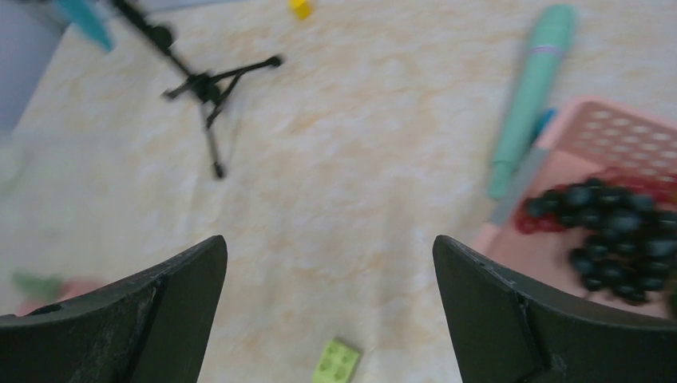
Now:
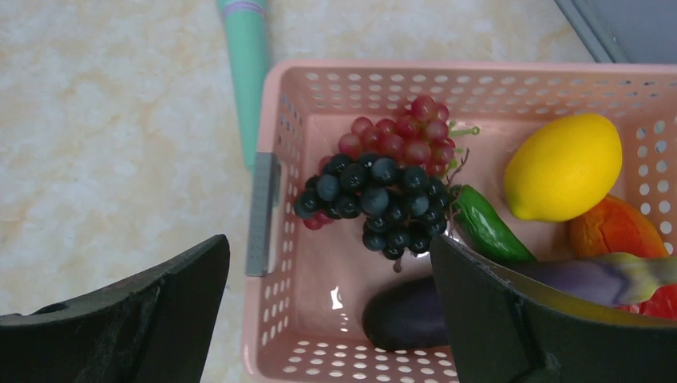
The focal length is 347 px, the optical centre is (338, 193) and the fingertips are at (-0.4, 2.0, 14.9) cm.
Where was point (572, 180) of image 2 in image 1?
out of view
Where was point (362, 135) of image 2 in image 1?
[613, 179]
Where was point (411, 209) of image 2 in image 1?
[647, 248]
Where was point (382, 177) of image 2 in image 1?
[638, 206]
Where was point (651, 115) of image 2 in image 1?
out of view
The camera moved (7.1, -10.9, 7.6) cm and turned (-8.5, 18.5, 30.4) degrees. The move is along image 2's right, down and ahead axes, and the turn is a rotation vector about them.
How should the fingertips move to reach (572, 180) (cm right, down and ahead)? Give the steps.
Same point in image 1: out of view, so can't triangulate
Depth by eye ≈ 22.5 cm
Right of the camera = (x - centre x) × depth / focal length = (572 - 338) × 22.5 / 347 = 15.2 cm
Down from the camera = (y - centre y) × depth / focal length = (180 - 193) × 22.5 / 347 = -0.8 cm
From the fingertips = (right, down, depth) - fingertips = (15.2, -0.8, 22.5) - (-0.4, 2.0, 14.9) = (15.6, -2.8, 7.6) cm
Is that point where the fingertips would close? no
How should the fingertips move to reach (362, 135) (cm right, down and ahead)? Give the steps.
Same point in image 1: (613, 179)
Lens distortion: small
Corrected for the turn = (613, 179) rotated by (8.5, -18.5, -30.4) degrees = (425, 40)
Shift in y = 40 - 135 = -95 px
Pixels from centre = 40 - 193 = -153 px
Depth = (focal length × move down - pixels from centre × move ahead) / shift = (347 × (-10.9) - (-153) × 7.6) / (-95) = (-3782.3 - (-1162.8)) / (-95) = -2619.5 / (-95) = 27.6 cm
Right of the camera = (x - centre x) × depth / focal length = (362 - 338) × 27.6 / 347 = 1.9 cm
Down from the camera = (y - centre y) × depth / focal length = (135 - 193) × 27.6 / 347 = -4.6 cm
From the fingertips = (right, down, depth) - fingertips = (1.9, -4.6, 27.6) - (-0.4, 2.0, 14.9) = (2.3, -6.6, 12.7) cm
Is that point where the fingertips would close? no
